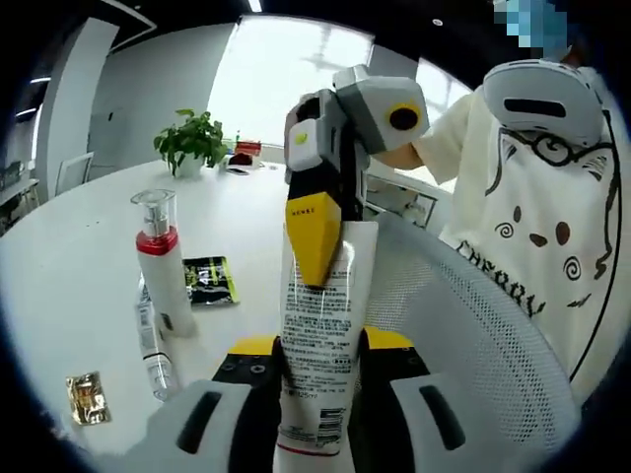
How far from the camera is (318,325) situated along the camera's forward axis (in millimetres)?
101

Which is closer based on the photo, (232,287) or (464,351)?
(464,351)

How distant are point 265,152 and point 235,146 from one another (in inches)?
30.39

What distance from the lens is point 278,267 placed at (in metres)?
0.372

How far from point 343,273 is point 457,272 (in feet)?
0.540

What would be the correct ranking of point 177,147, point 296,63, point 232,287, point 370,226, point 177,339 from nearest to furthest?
point 370,226 < point 177,339 < point 232,287 < point 177,147 < point 296,63

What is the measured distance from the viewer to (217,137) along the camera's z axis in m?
0.811

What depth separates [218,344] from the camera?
19.7 centimetres

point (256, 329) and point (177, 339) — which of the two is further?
point (256, 329)

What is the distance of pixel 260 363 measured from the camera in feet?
0.242

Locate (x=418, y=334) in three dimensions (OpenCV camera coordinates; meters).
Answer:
(0.118, 0.119, 0.210)

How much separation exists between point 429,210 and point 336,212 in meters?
2.493

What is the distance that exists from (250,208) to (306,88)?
2107 mm

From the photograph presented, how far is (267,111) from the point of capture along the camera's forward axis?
202.6 cm

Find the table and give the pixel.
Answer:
(79, 286)

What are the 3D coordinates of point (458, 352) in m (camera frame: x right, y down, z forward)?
(0.136, 0.115, 0.146)

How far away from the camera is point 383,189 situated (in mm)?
2124

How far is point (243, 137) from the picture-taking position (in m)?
2.103
